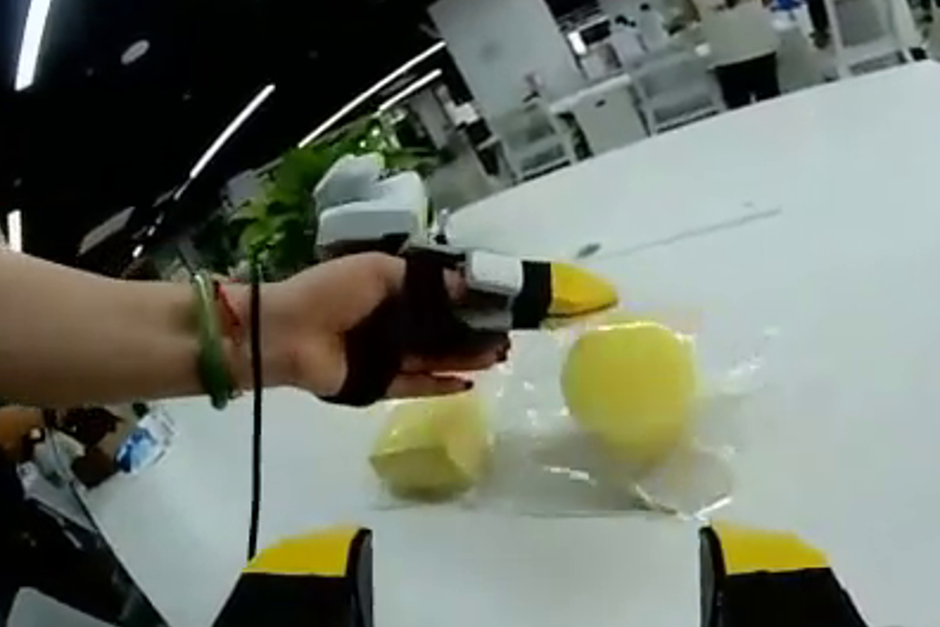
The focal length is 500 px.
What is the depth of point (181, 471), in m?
0.678
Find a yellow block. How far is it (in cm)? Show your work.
Position in the image: (630, 388)
Opposite edges: (630, 321), (630, 461)
Span in pixels = 461 − 321 = 140 px
Actual span ≈ 8.7 cm
Depth = focal length × actual span ÷ span in pixels = 500 × 8.7 ÷ 140 = 31.1 cm
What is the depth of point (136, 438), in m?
0.852
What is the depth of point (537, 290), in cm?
29.3
